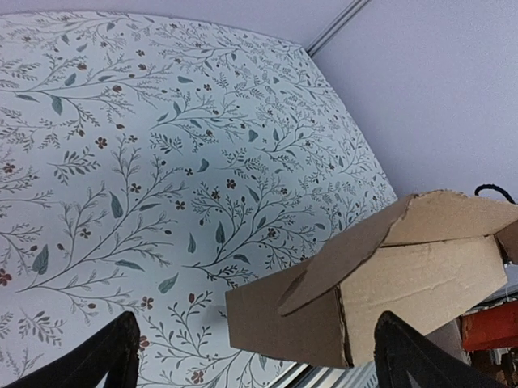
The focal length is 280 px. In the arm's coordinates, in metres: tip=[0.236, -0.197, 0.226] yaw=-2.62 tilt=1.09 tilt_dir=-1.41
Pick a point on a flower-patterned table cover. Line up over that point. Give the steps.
Flower-patterned table cover: pixel (184, 158)
Where the gripper would land: (138, 329)
Error right in the picture ≈ 0.025 m
Error up in the picture ≈ 0.237 m
Picture right, in the arm's axes = (cos(yaw), sin(yaw)) = (cos(-2.62), sin(-2.62)) = (-0.867, -0.498)
Picture up, in the arm's axes = (-sin(yaw), cos(yaw)) = (0.498, -0.867)
Move = error right × picture right + error up × picture up = 0.025 × (-0.867, -0.498) + 0.237 × (0.498, -0.867) = (0.096, -0.218) m
New position = tip + move = (0.236, -0.197) + (0.096, -0.218) = (0.332, -0.415) m
Length of the move = √(0.096² + (-0.218)²) = 0.238 m
Lined up already (within 0.02 m)? 0.238 ≥ 0.02, so no
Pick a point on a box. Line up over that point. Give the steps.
Box: pixel (423, 260)
Where the gripper would land: (138, 329)
Error right in the picture ≈ 0.119 m
Error up in the picture ≈ 0.039 m
Picture right, in the arm's axes = (cos(yaw), sin(yaw)) = (cos(-2.62), sin(-2.62)) = (-0.867, -0.498)
Picture up, in the arm's axes = (-sin(yaw), cos(yaw)) = (0.498, -0.867)
Move = error right × picture right + error up × picture up = 0.119 × (-0.867, -0.498) + 0.039 × (0.498, -0.867) = (-0.084, -0.093) m
New position = tip + move = (0.236, -0.197) + (-0.084, -0.093) = (0.152, -0.290) m
Length of the move = √((-0.084)² + (-0.093)²) = 0.125 m
Lined up already (within 0.02 m)? 0.125 ≥ 0.02, so no
